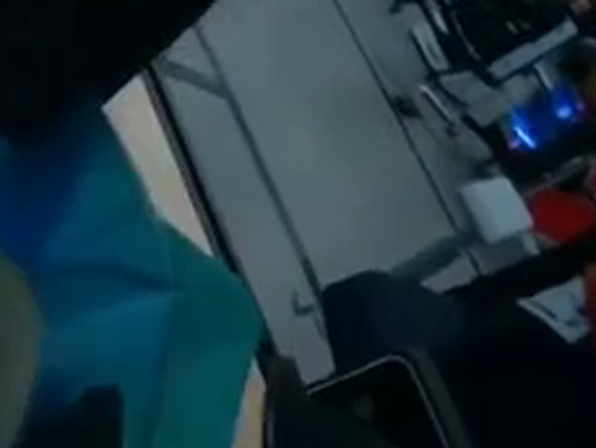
From the viewpoint of this photo, the spot at column 326, row 415 is 0.094 metres away.
By my estimate, the spot at column 48, row 201 is 0.135 metres from the camera.
Looking through the camera, the spot at column 175, row 3 is about 0.124 metres away.
Looking through the camera, the spot at column 76, row 115 is about 0.135 metres away.
The image puts the spot at column 74, row 1 at a depth of 0.125 metres.
